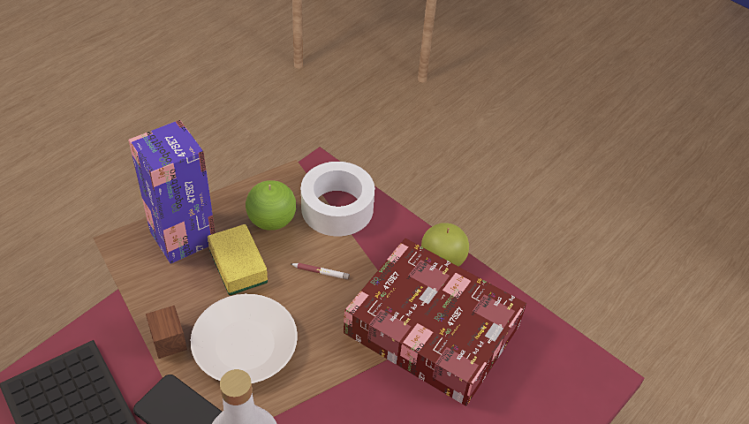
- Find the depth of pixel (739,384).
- It's roughly 1.98 m from the lens.
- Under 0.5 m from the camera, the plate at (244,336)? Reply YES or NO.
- NO
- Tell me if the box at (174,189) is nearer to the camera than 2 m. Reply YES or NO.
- YES
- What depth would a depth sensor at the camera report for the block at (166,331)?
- About 1.16 m.
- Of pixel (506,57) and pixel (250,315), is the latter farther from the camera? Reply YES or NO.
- NO
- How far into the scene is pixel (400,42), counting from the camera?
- It's about 2.73 m away.
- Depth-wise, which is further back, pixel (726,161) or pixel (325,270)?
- pixel (726,161)
